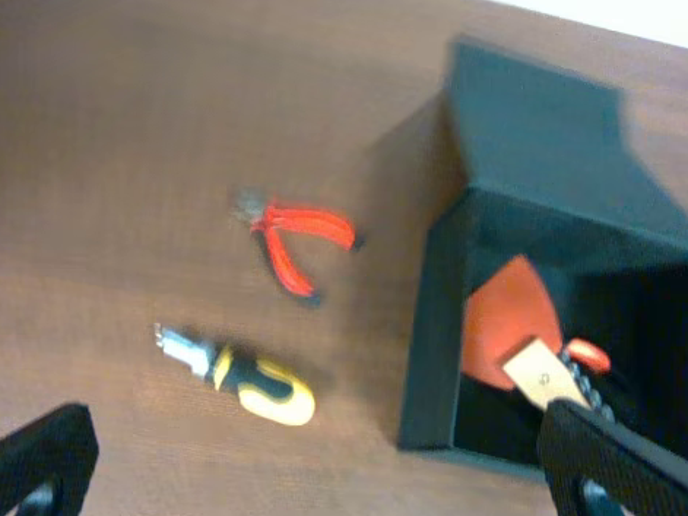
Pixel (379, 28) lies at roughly 0.488 m from the camera.
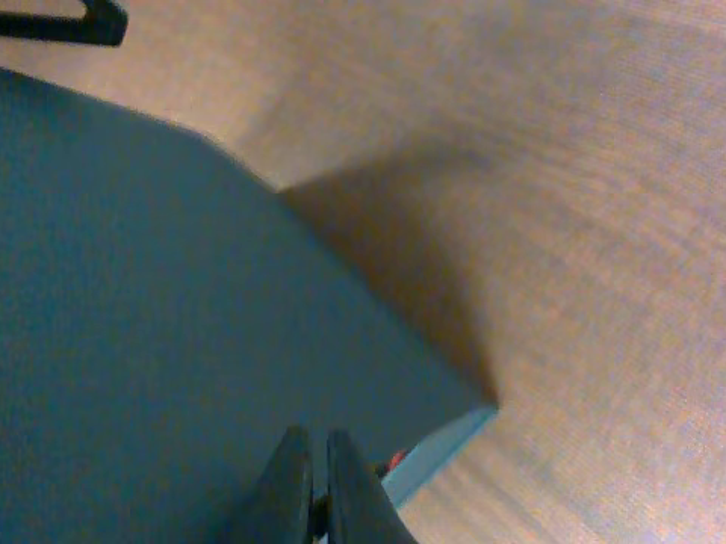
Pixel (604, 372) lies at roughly 0.244 m from the camera.
